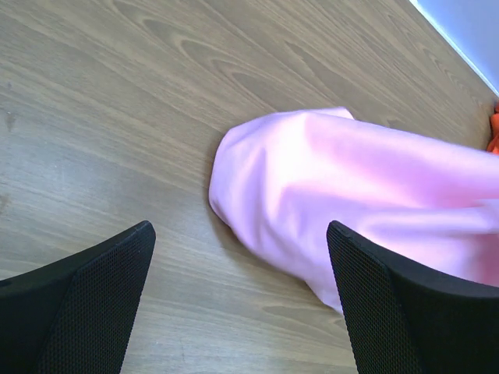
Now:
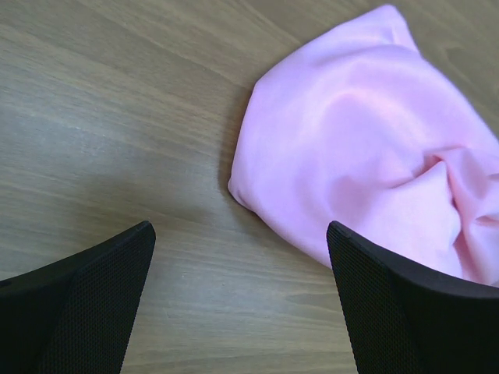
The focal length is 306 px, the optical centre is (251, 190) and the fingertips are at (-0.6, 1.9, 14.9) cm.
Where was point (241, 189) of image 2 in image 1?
[217, 199]
